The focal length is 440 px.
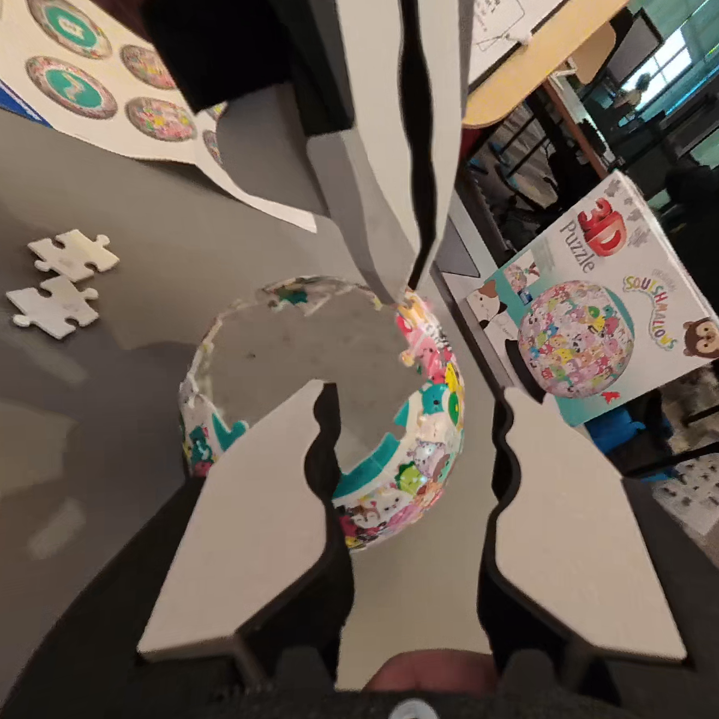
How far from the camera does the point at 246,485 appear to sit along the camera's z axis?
8.8 cm

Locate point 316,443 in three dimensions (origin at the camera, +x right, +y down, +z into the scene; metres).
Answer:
(-0.009, 0.020, 0.099)

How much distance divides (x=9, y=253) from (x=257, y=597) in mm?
253

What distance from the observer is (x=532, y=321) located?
464 mm

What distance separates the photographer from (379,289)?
148 mm

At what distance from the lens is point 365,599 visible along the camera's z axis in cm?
24.2

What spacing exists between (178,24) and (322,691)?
0.14m

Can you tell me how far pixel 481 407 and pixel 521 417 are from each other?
33.1 cm

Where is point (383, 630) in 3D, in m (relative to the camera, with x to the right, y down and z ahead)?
(0.015, 0.161, 0.237)

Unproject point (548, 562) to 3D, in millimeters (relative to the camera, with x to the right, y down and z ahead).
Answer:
(31, 34, 65)

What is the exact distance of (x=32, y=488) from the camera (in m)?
0.20

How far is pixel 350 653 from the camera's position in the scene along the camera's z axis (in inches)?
8.65

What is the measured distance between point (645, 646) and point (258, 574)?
58 mm

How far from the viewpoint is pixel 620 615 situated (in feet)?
0.18

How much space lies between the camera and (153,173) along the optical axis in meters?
0.34

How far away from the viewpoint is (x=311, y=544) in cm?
7.3
